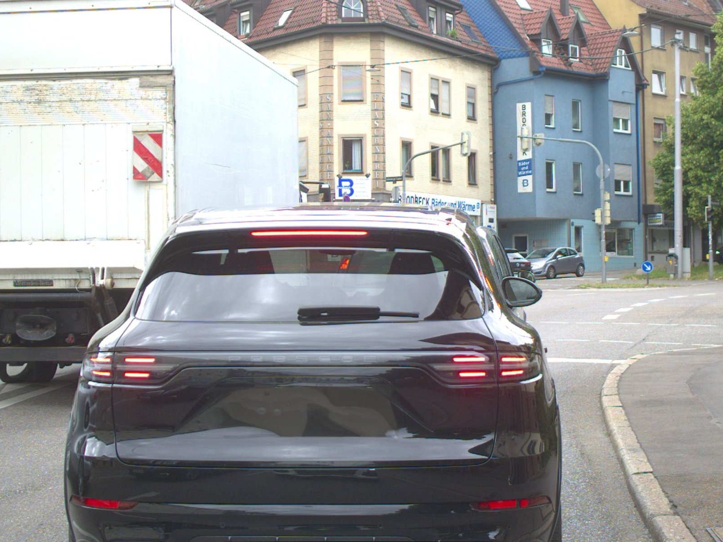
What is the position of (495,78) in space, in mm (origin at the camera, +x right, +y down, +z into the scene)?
(6729, -9625, 78017)

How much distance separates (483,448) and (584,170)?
248 feet

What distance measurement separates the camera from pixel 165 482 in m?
5.61

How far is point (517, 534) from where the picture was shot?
5.56 m

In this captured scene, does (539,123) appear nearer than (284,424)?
No

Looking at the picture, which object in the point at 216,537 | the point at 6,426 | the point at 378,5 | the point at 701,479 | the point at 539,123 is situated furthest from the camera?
the point at 539,123

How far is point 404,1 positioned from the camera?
234 feet

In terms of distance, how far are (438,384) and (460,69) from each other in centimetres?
6992

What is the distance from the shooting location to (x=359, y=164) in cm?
6924

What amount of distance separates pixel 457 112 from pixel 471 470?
69386mm

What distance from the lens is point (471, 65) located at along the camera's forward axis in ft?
248

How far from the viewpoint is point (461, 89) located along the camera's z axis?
245 ft

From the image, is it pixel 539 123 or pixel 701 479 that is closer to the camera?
pixel 701 479

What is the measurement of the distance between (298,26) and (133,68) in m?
58.5

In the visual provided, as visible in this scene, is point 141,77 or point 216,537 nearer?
point 216,537

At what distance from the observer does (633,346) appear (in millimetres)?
21111

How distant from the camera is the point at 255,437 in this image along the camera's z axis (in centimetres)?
560

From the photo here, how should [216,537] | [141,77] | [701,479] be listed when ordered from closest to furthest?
1. [216,537]
2. [701,479]
3. [141,77]

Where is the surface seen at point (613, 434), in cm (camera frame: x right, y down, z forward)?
(187, 121, 1151)

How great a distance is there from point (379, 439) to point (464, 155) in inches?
2751

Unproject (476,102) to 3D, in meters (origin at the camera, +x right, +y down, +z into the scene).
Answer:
(5.62, -8.21, 76.02)

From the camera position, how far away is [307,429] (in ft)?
18.1

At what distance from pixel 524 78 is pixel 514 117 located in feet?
6.61
